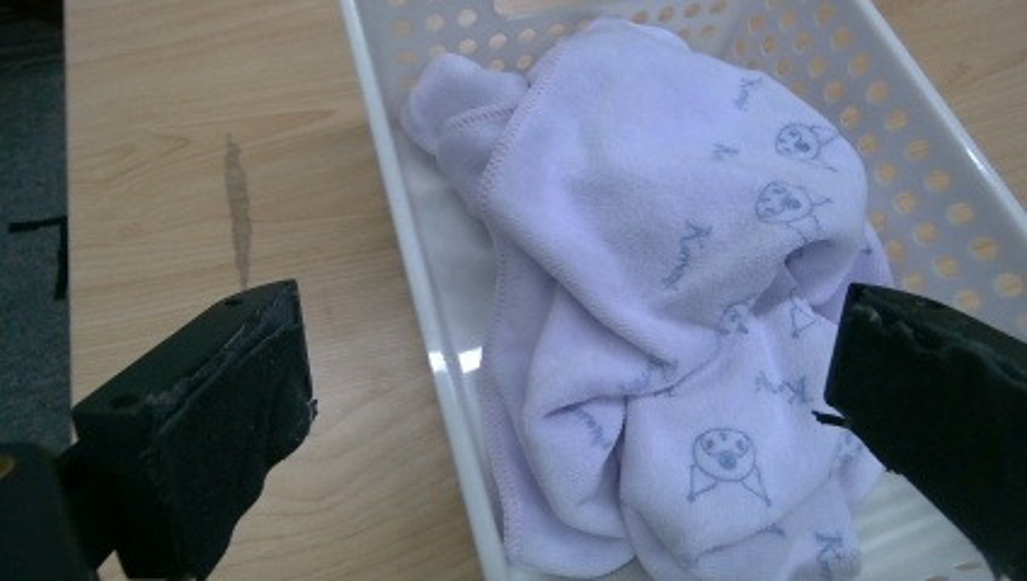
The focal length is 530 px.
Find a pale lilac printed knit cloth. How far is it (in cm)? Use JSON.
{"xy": [662, 185], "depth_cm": 19.0}
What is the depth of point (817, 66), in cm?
23.9
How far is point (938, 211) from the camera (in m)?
0.20
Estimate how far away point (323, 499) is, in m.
0.21
